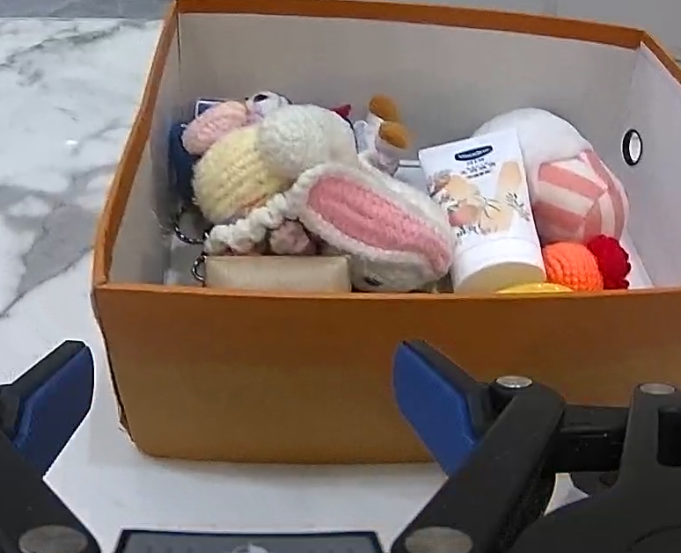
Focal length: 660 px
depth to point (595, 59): 34.5 cm
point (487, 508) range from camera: 7.2 cm
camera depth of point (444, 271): 26.1 cm
